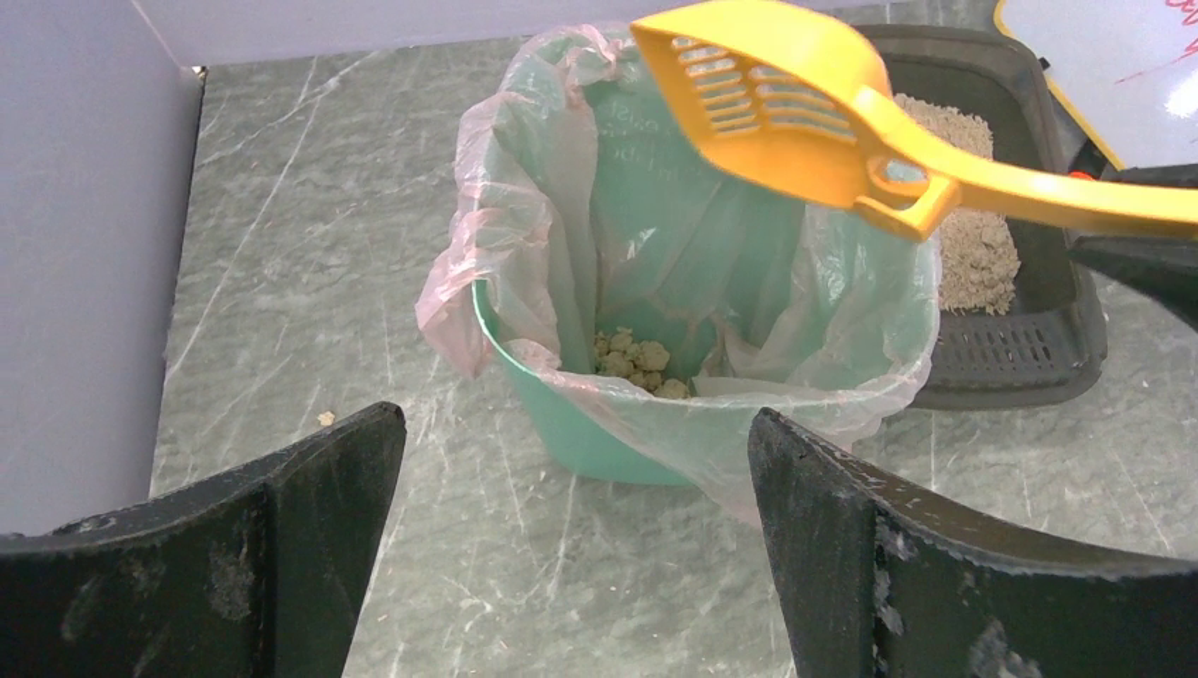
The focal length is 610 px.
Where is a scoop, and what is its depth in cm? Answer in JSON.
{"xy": [791, 144], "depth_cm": 27.1}
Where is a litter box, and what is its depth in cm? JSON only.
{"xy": [1016, 359], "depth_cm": 45.6}
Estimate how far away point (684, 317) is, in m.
0.489
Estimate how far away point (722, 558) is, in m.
0.468
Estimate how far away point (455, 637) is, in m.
0.444
